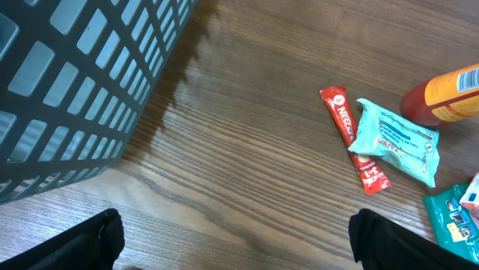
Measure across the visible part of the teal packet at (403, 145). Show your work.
Physical size ≈ 11.1 cm
Edge pixels: (359, 125), (438, 161)
Size in the image = √((438 - 359)² + (161 - 125)²) = 87 px
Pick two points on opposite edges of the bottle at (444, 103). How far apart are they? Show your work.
Physical size ≈ 5.7 cm
Edge pixels: (436, 77), (451, 122)
Size in the image = √((451 - 436)² + (122 - 77)²) = 47 px
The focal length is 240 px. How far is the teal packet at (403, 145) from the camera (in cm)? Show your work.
Distance from the camera = focal length · physical size / size in the image = 240 · 11.1 / 87 = 30.6 cm
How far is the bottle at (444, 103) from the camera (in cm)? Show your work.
Distance from the camera = focal length · physical size / size in the image = 240 · 5.7 / 47 = 29.1 cm
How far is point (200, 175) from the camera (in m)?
0.32
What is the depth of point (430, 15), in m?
0.37
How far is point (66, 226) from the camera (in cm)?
29.8
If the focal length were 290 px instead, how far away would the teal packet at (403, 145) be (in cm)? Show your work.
Distance from the camera = focal length · physical size / size in the image = 290 · 11.1 / 87 = 37.0 cm
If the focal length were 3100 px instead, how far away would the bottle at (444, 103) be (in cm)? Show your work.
Distance from the camera = focal length · physical size / size in the image = 3100 · 5.7 / 47 = 376.0 cm
